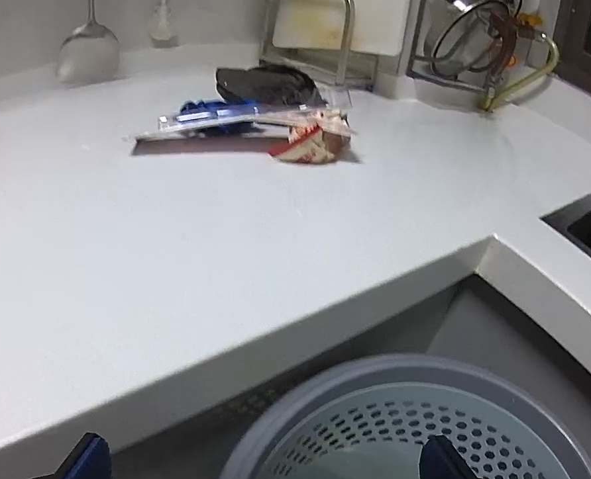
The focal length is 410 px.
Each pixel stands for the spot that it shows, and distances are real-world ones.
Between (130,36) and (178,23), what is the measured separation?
0.283 feet

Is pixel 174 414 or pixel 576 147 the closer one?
pixel 174 414

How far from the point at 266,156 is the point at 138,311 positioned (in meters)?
0.194

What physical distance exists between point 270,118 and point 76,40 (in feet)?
1.251

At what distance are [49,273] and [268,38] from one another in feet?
2.184

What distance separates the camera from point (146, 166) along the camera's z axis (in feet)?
0.949

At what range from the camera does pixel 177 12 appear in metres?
0.599

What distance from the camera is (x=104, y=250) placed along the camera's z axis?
19.7cm

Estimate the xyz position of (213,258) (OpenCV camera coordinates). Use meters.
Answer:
(-0.041, 0.009, 0.201)

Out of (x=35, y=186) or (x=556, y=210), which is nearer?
(x=35, y=186)

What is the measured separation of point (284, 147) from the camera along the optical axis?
0.303 meters

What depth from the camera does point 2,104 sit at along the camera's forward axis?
1.536 feet

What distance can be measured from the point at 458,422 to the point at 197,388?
21.5 cm

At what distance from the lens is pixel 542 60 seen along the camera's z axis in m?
0.674

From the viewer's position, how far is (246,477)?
17.1 cm

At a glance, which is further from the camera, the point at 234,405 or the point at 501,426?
the point at 501,426

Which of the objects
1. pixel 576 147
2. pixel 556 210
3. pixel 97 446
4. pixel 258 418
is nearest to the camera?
pixel 97 446

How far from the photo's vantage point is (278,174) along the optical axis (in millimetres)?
298

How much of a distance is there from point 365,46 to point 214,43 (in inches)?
11.09

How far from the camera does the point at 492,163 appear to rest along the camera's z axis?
1.451 ft

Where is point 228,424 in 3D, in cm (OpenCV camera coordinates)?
(-3.6, 10.0, 20.3)

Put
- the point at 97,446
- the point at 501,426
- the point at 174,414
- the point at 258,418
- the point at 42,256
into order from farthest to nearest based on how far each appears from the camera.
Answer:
the point at 501,426
the point at 258,418
the point at 42,256
the point at 174,414
the point at 97,446

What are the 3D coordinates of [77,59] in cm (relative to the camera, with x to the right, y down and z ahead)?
(-29.8, -27.7, 48.5)
